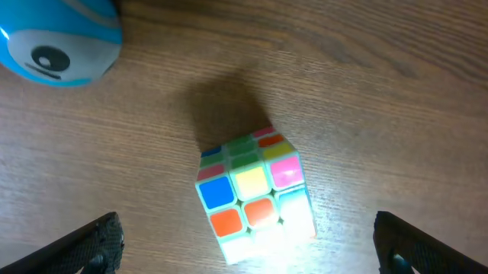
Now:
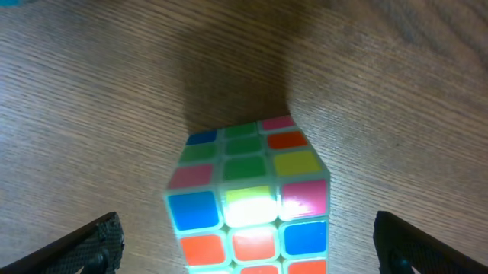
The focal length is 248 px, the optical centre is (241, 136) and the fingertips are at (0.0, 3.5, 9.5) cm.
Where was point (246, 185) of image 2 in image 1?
[247, 169]
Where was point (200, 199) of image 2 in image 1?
[219, 184]
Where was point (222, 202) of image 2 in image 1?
[234, 183]
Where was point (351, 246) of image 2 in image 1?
[342, 223]
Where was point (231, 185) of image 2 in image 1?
[238, 170]
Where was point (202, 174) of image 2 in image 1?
[218, 169]
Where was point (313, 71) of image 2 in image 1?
[281, 91]
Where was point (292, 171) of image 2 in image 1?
[275, 155]
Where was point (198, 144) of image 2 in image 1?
[210, 155]
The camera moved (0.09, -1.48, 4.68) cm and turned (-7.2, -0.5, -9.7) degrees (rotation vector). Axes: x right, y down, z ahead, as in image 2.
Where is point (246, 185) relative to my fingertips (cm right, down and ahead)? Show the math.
Same point in image 1: (247, 169)
Lens distortion: small
With the camera's turn undone = (247, 169) rotated by (7.2, 0.5, 9.7) degrees = (246, 139)
Shift in y = 139 - 185 = -46 px
Pixels from centre = 139 - 136 = 3 px
Depth = (focal length · move down - pixels from centre · move ahead) / shift = (248 · (-1.48) - 3 · 4.68) / (-46) = (-367.04 - 14.04) / (-46) = -381.08 / (-46) = 8.3 cm
Right of the camera = (x - centre x) · depth / focal length = (246 - 241) · 8.3 / 248 = 0.2 cm
Down from the camera = (y - centre y) · depth / focal length = (185 - 136) · 8.3 / 248 = 1.6 cm
Offset = (right, down, depth) - fingertips = (0.2, 1.6, 8.3) - (0.0, 3.5, 9.5) = (0.2, -1.9, -1.2) cm
Between the fingers? no
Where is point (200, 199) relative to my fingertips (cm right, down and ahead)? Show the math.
Same point in image 1: (219, 184)
Lens distortion: small
With the camera's turn undone = (219, 184) rotated by (7.2, 0.5, 9.7) degrees = (216, 148)
Shift in y = 148 - 199 = -51 px
Pixels from centre = 148 - 136 = 12 px
Depth = (focal length · move down - pixels from centre · move ahead) / shift = (248 · (-1.48) - 12 · 4.68) / (-51) = (-367.04 - 56.16) / (-51) = -423.2 / (-51) = 8.3 cm
Right of the camera = (x - centre x) · depth / focal length = (200 - 241) · 8.3 / 248 = -1.4 cm
Down from the camera = (y - centre y) · depth / focal length = (199 - 136) · 8.3 / 248 = 2.1 cm
Offset = (right, down, depth) - fingertips = (-1.4, 2.1, 8.3) - (0.0, 3.5, 9.5) = (-1.4, -1.4, -1.2) cm
Between the fingers? maybe
